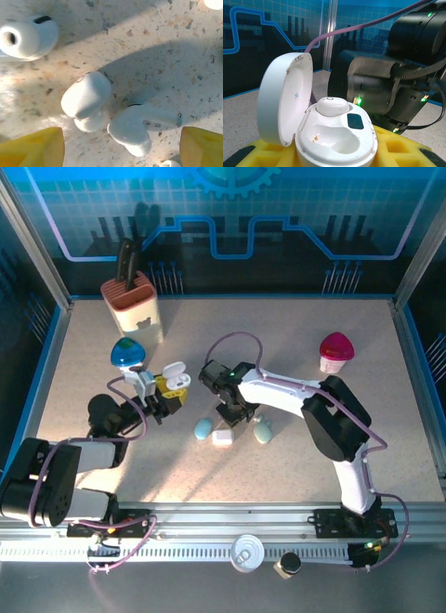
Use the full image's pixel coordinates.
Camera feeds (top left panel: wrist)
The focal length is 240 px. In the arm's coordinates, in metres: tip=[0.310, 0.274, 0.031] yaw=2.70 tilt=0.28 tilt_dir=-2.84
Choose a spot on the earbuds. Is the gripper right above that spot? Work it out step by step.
Earbuds: at (24, 39)
Going straight down, the gripper lands at: (117, 124)
Gap right in the picture ≈ -0.031 m
Gap up in the picture ≈ 0.043 m
Picture right, in the arm's axes = (cos(yaw), sin(yaw)) = (cos(2.70), sin(2.70)) = (-0.904, 0.427)
Picture up, in the arm's axes = (-sin(yaw), cos(yaw)) = (-0.427, -0.904)
Move = gap right × picture right + gap up × picture up = -0.031 × (-0.904, 0.427) + 0.043 × (-0.427, -0.904) = (0.010, -0.052) m
New position = tip + move = (0.310, 0.274) + (0.010, -0.052) = (0.320, 0.222) m
Length of the move = √(0.010² + (-0.052)²) = 0.053 m
Lined up (within 0.02 m)? 0.053 ≥ 0.02, so no
